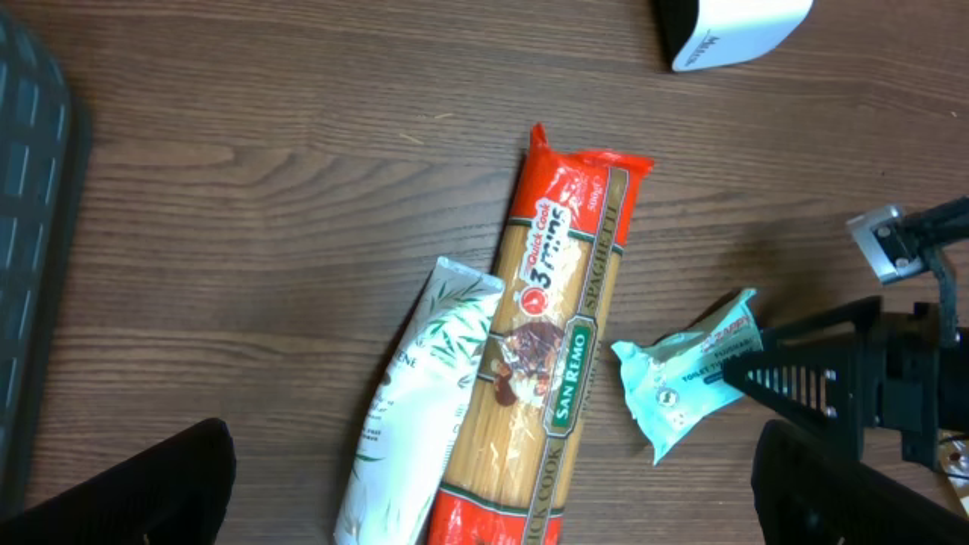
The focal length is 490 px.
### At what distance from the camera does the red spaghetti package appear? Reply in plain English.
Somewhere near 31.1 cm.

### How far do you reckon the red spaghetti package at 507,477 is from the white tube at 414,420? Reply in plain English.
Best guess: 7.3 cm.

